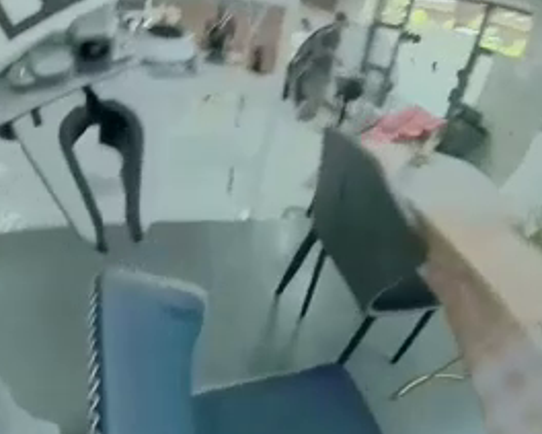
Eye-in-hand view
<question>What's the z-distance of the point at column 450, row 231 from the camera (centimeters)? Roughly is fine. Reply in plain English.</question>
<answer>Looking through the camera, the point at column 450, row 231 is about 69 centimeters away.</answer>
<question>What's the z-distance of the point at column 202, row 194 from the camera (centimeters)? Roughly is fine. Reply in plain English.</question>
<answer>Looking through the camera, the point at column 202, row 194 is about 209 centimeters away.</answer>
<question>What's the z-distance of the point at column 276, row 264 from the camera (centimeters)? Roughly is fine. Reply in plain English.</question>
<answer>Looking through the camera, the point at column 276, row 264 is about 174 centimeters away.</answer>
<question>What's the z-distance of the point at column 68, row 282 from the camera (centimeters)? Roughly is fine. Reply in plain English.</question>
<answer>Looking through the camera, the point at column 68, row 282 is about 129 centimeters away.</answer>
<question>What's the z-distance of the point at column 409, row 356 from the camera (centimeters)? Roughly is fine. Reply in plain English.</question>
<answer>Looking through the camera, the point at column 409, row 356 is about 136 centimeters away.</answer>
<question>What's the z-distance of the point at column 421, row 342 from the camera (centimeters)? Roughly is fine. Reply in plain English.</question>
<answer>Looking through the camera, the point at column 421, row 342 is about 144 centimeters away.</answer>
